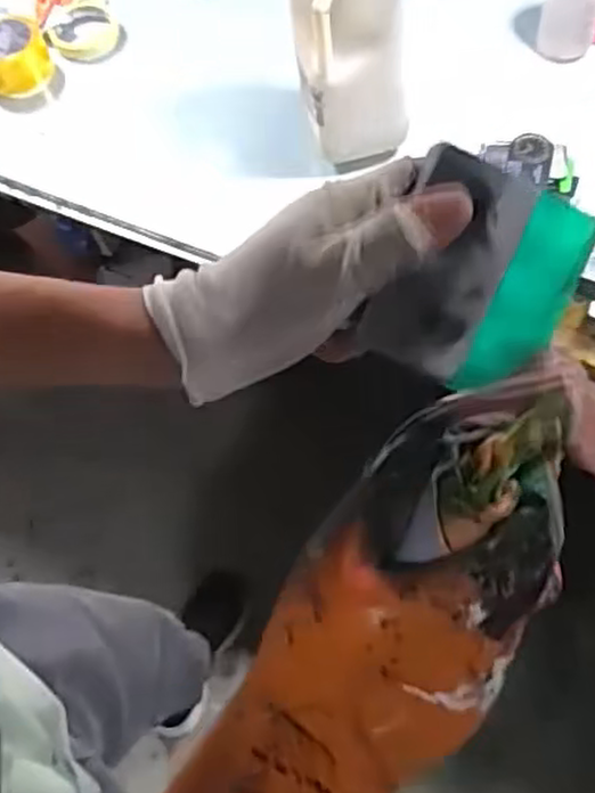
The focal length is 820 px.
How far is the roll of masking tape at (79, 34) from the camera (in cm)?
114.6
